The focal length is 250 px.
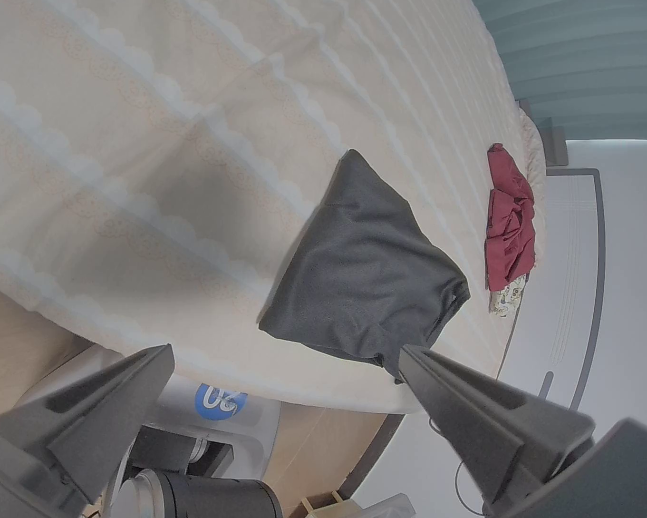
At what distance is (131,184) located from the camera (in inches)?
4.61

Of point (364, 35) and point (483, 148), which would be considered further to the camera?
point (483, 148)

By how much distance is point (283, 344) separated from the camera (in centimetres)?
21.2

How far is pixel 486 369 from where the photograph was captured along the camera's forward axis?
2.937 ft

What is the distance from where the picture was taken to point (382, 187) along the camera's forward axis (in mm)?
236

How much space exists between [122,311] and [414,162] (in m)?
0.358

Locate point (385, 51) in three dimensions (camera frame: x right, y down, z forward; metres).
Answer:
(0.092, -0.269, 0.258)

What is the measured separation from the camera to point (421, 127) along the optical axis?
12.70 inches

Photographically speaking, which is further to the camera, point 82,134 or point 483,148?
point 483,148

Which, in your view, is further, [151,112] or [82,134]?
[151,112]

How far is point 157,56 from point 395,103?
0.274 m

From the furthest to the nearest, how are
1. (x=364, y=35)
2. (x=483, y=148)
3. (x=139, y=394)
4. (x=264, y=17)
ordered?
(x=483, y=148), (x=364, y=35), (x=264, y=17), (x=139, y=394)

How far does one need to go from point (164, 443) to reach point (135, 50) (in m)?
0.514

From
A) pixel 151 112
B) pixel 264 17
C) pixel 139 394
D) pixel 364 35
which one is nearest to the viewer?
pixel 139 394

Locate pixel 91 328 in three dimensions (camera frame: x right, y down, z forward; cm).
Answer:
(-14.4, 5.0, 11.3)

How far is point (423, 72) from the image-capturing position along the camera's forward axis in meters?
0.324

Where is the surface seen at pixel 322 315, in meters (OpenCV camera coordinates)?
(0.000, 0.047, 0.206)

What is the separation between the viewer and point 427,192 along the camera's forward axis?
13.63 inches

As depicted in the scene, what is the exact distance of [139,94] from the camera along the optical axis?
0.108 m

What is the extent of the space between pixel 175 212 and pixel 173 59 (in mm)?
110

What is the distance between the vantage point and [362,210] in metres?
0.216

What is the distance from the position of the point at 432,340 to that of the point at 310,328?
0.261 m

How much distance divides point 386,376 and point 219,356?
0.851 feet
